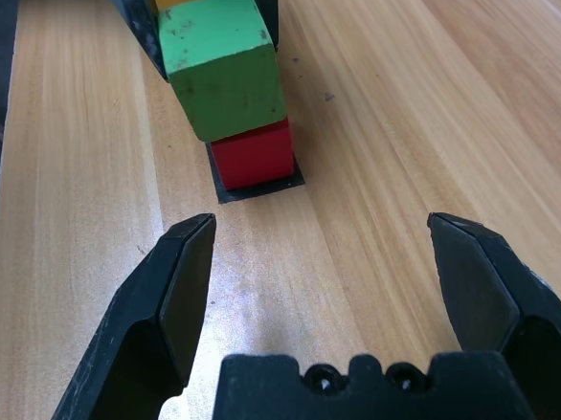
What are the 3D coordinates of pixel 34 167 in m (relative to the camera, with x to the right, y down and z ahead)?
(-0.145, -0.025, 0.221)

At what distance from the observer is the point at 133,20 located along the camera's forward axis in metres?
0.144

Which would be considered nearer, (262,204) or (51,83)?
(262,204)

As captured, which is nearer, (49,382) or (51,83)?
(49,382)

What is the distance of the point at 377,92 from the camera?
0.771 ft

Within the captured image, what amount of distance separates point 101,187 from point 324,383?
188 millimetres

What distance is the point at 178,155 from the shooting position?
219 mm

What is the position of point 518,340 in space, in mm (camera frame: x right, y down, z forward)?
(51, 28, 79)

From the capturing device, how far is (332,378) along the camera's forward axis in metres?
0.062

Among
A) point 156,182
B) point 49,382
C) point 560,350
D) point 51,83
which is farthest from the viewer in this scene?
point 51,83

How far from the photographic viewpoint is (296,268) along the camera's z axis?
0.181m

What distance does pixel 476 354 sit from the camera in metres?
0.062

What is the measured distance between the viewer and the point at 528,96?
0.746 feet

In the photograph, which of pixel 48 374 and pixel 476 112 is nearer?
pixel 48 374

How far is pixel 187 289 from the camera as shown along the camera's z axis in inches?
3.75

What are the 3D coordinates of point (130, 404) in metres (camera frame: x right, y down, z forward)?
(-0.030, 0.039, 0.074)

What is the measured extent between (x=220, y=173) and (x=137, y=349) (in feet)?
0.395

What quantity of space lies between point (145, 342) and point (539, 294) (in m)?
0.085

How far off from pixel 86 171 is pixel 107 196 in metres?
0.024

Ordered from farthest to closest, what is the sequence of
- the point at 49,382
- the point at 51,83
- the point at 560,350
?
the point at 51,83, the point at 49,382, the point at 560,350

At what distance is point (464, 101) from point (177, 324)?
0.710 feet

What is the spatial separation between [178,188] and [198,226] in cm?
10.4

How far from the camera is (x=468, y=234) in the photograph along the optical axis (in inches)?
3.88
